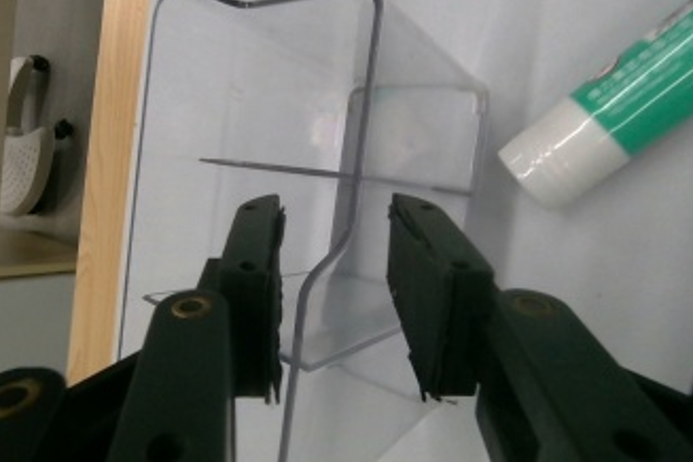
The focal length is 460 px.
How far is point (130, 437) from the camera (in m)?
0.049
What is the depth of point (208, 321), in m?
0.069
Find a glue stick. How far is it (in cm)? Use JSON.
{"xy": [670, 75], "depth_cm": 11.7}
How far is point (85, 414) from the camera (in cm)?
6.2
